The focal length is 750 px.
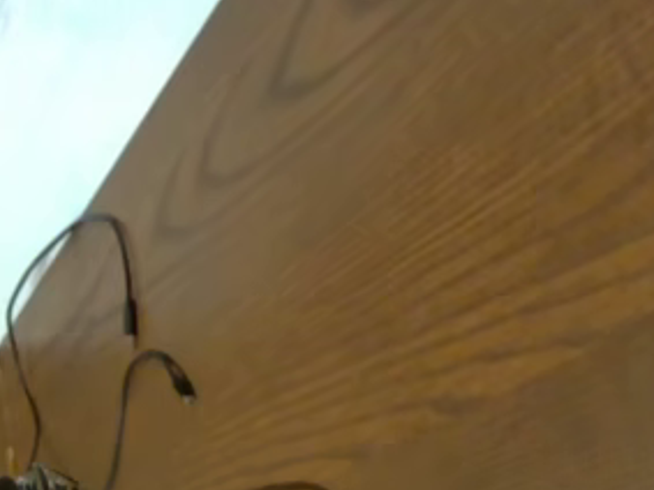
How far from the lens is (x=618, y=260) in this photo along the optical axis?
1.020ft

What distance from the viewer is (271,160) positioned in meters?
0.516

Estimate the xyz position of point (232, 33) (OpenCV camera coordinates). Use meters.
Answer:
(-0.067, -0.153, 0.554)

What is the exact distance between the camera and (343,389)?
1.503 feet

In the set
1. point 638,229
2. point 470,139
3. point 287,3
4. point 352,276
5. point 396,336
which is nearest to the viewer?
point 638,229

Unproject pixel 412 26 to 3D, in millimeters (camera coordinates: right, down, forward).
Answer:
(47, -119, 409)

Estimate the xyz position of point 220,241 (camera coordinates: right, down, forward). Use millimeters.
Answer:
(-78, -2, 570)

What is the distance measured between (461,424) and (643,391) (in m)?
0.106

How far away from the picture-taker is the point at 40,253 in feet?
2.766

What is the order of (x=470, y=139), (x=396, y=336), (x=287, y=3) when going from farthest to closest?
(x=287, y=3)
(x=396, y=336)
(x=470, y=139)

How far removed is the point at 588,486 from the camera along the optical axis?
0.322 m

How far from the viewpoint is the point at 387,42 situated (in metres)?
0.424

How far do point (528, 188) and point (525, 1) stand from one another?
0.088 m

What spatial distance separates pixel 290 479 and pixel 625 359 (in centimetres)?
27.0

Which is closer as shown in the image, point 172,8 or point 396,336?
point 396,336

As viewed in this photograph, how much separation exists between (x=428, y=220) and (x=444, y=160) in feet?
0.109

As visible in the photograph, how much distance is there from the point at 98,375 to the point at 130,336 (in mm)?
90

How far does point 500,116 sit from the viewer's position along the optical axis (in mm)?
361

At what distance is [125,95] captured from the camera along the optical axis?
0.642 m

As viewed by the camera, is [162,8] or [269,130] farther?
[162,8]

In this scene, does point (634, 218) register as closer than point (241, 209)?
Yes

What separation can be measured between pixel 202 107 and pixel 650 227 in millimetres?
382

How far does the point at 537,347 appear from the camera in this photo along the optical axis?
344 mm
